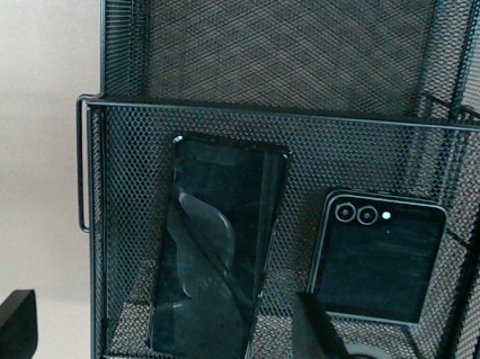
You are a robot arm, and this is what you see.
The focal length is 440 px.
Would a 10cm slot accommodate the small squarish black phone at (379, 254) widthwise?
Yes.
What's the length of the vector from the long black slab at (216, 261) to the small squarish black phone at (379, 254) (cm)?
9.9cm.
Could you estimate how far the small squarish black phone at (379, 254) is from the camera (cm)?
26.2cm.
how far away is the long black slab at (216, 261) from the camera in this shot
Report lengths in cm.
27.8cm.
